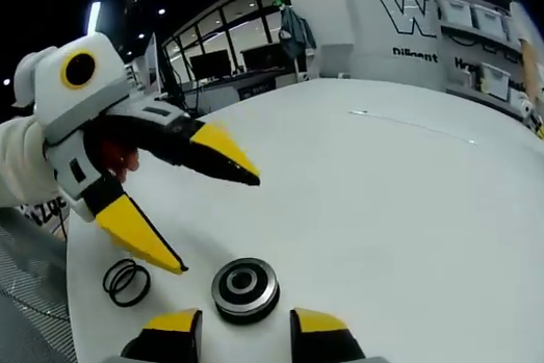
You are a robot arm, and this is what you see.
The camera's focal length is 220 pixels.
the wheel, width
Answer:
around 4.1 cm
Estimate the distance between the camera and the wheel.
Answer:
around 12.4 cm
